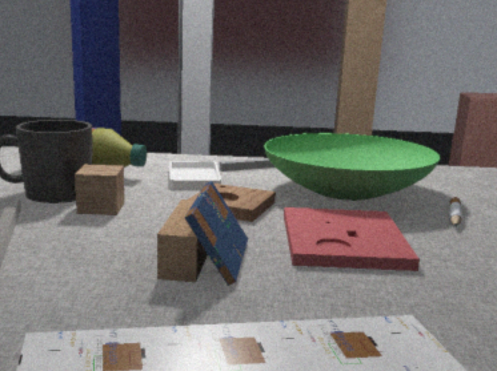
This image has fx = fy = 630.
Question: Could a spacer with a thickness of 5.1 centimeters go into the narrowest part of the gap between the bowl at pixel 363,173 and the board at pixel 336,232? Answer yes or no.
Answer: no

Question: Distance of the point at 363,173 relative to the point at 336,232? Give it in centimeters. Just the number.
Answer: 10.5

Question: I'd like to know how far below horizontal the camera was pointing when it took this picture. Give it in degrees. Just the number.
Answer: 15

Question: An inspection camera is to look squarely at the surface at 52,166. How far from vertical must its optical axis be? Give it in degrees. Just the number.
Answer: 87

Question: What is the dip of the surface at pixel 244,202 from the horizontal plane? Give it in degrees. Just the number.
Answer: 3

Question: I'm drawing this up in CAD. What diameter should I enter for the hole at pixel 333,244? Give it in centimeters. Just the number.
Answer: 3.4

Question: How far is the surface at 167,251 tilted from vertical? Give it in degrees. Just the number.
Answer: 0

